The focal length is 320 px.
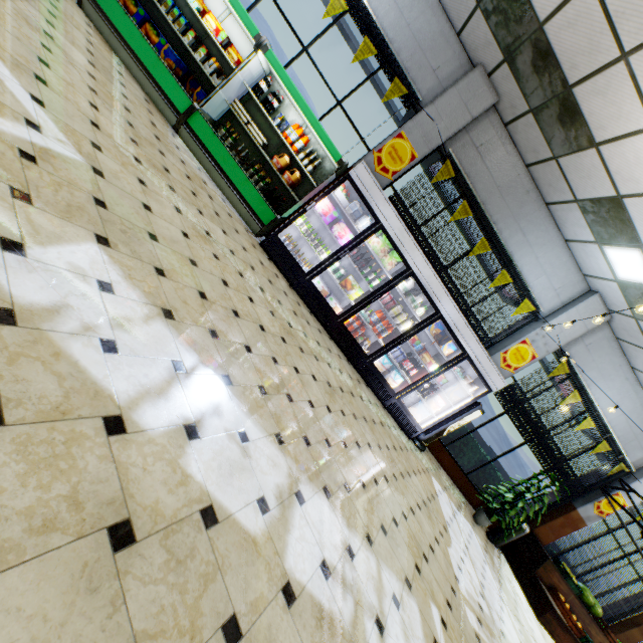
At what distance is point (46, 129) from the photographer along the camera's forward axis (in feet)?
7.66

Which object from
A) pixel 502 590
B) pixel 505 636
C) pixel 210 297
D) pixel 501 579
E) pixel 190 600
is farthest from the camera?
pixel 501 579

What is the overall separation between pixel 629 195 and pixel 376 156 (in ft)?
13.1

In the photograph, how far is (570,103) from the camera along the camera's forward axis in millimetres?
4629

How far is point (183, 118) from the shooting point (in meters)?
5.36

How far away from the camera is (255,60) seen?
19.1ft

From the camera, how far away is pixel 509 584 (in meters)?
6.90

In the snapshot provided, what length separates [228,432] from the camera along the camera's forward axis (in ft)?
6.72

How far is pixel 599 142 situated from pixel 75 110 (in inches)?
254

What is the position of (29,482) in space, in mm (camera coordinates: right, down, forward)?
(-959, 530, 1057)

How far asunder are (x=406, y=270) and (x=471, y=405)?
3.40 meters

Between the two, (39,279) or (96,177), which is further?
(96,177)

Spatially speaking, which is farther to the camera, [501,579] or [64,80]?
[501,579]

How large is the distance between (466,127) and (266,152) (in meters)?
3.90

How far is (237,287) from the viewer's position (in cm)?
368

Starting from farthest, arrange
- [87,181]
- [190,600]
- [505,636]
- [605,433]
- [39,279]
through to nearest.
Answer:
[605,433], [505,636], [87,181], [39,279], [190,600]

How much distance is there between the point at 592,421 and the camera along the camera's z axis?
7.65 m

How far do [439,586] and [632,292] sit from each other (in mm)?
6087

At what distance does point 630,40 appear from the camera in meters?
3.50

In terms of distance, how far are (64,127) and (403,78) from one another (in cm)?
569

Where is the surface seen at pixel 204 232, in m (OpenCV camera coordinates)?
(-1.40, -1.06, 3.83)

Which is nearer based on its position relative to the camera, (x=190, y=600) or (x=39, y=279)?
(x=190, y=600)

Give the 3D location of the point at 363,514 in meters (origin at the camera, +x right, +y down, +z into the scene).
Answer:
(0.38, 1.78, 2.96)
